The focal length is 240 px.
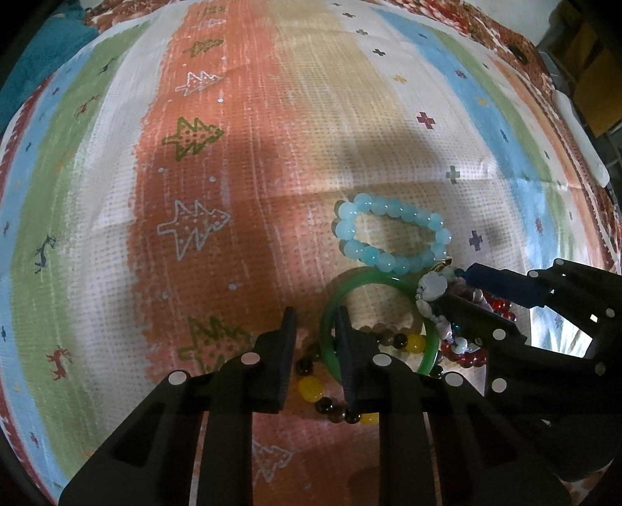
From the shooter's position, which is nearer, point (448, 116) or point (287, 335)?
point (287, 335)

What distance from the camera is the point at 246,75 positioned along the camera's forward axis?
0.490 ft

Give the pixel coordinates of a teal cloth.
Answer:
[39,51]

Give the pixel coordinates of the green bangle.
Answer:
(369, 274)

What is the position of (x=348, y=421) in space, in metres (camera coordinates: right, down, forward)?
(0.018, 0.088, 0.106)

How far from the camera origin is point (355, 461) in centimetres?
10.4

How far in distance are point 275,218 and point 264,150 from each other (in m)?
0.047

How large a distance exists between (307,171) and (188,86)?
13.1 centimetres

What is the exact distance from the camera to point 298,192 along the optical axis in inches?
5.34

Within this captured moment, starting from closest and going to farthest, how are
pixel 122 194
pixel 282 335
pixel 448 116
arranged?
1. pixel 282 335
2. pixel 122 194
3. pixel 448 116

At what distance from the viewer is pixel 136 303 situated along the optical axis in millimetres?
101

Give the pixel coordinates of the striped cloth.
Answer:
(272, 155)

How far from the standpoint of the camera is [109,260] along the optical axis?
10.2 centimetres

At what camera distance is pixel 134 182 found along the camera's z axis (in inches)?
4.50

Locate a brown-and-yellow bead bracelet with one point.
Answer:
(309, 387)

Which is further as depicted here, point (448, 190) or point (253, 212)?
point (448, 190)

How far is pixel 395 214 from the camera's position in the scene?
5.68 inches

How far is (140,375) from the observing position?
3.63 inches

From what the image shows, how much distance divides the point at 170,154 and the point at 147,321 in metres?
0.103

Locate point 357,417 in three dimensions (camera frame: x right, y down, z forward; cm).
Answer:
(2.2, 8.6, 10.6)

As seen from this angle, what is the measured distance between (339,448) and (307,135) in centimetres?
19.7
